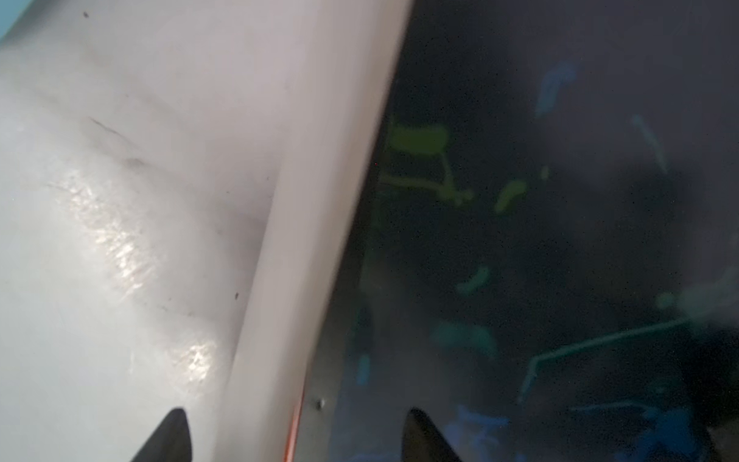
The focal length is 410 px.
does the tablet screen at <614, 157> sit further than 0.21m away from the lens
No.
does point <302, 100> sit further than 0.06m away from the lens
Yes.
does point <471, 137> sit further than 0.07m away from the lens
Yes.
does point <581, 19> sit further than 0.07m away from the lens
Yes.
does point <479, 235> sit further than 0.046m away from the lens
Yes.
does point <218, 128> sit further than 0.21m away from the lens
No.
